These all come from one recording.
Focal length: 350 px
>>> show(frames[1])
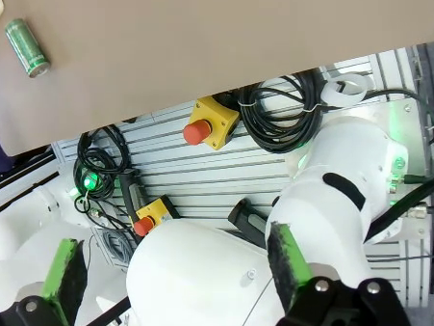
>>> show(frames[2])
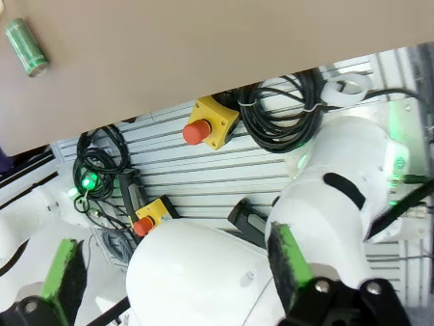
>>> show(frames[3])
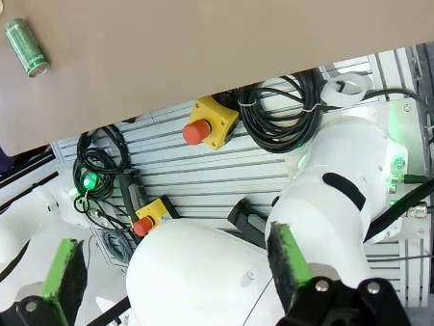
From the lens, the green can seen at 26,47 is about 24.2 inches away.
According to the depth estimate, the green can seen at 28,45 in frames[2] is 24.2 inches from the camera.
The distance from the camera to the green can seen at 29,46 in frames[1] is 24.3 inches.
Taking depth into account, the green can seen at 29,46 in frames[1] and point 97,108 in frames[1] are 8.0 inches apart.
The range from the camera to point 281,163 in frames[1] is 24.7 inches.
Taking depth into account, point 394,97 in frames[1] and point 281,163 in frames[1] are 9.5 inches apart.
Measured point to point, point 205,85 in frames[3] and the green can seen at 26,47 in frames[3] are 16.4 inches apart.
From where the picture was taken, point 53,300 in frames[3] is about 3.9 inches away.
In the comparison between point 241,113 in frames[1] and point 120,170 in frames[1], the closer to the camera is point 241,113 in frames[1].
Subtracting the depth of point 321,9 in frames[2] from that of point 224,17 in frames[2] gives 2.6 inches.
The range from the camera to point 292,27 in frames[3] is 14.9 inches.
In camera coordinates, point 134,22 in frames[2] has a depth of 19.5 inches.
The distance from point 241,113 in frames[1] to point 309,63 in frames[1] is 8.1 inches.
